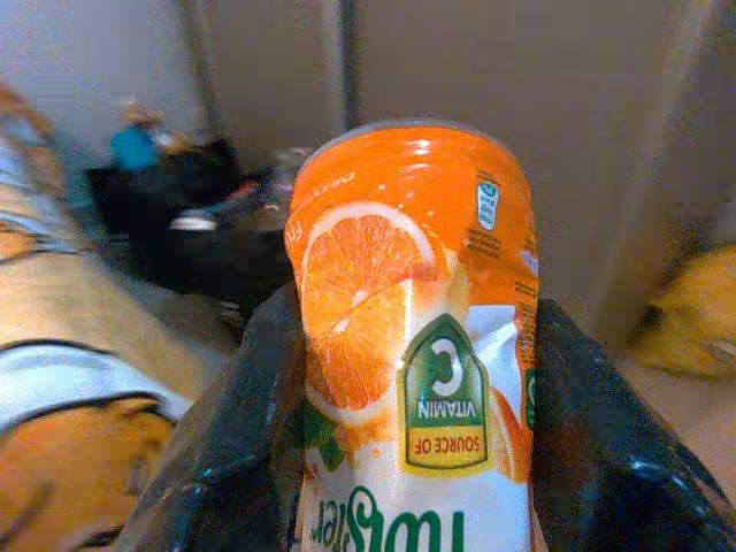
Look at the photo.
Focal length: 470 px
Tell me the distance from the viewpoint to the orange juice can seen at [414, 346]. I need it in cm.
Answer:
6.9cm.
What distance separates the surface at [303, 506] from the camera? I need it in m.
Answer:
0.077m.
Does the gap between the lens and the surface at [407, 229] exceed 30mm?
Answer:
Yes.
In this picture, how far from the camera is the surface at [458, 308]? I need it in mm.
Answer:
72mm.
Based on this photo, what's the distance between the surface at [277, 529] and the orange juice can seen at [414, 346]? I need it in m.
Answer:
0.031m.
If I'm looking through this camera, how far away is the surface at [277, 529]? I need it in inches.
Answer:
2.5in.
